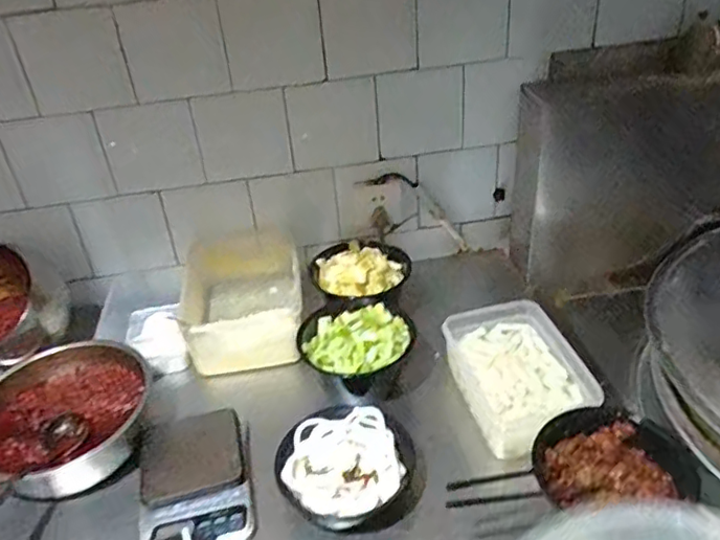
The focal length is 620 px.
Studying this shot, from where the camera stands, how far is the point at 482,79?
108.1cm

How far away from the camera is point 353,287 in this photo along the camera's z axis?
39.82 inches

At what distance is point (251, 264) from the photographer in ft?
3.75

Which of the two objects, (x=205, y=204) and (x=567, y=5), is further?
(x=205, y=204)

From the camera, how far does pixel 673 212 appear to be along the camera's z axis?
1.12 meters

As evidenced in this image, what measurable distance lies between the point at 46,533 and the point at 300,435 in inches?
13.91

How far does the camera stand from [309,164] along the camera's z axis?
1101 mm

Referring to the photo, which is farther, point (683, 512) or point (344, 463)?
point (344, 463)

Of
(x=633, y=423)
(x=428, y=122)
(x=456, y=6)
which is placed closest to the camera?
(x=633, y=423)

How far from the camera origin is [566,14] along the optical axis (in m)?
1.03

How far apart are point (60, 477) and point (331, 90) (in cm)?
69.5

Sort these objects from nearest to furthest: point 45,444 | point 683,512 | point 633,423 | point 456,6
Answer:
point 683,512, point 633,423, point 45,444, point 456,6

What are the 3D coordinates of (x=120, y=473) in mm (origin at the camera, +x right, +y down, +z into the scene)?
(-318, 271, 831)

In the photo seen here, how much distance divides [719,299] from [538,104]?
447mm

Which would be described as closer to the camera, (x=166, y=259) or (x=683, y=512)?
(x=683, y=512)

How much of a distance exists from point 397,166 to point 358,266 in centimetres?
21.7

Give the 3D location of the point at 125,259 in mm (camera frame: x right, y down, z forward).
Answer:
(-439, -21, 1166)

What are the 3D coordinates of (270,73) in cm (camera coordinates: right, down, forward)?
(-17.2, -37.7, 119.9)

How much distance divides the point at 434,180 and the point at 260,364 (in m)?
0.47

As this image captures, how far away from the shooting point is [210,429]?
867 mm

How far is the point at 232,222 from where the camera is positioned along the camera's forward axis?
3.711 ft

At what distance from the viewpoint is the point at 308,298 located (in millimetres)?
1054

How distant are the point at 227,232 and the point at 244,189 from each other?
89 mm
